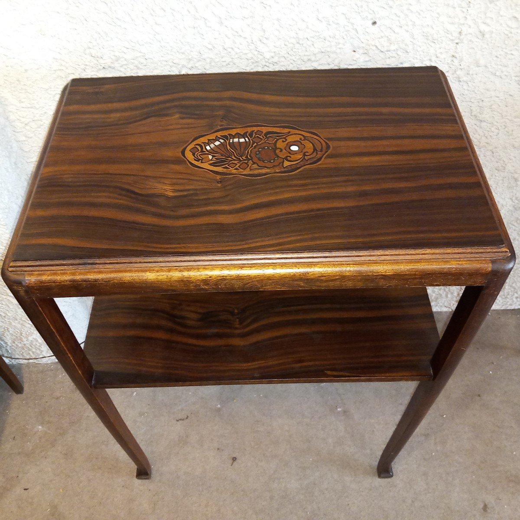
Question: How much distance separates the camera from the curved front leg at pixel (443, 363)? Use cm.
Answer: I'd say 127.5 centimeters.

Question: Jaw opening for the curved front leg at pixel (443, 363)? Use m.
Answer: Maybe 0.040 meters.

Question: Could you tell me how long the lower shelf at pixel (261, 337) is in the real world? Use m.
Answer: around 0.618 meters

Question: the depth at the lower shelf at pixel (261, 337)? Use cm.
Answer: 139.3 centimeters.

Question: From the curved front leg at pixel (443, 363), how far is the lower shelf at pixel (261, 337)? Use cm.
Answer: It's about 31.7 centimeters.

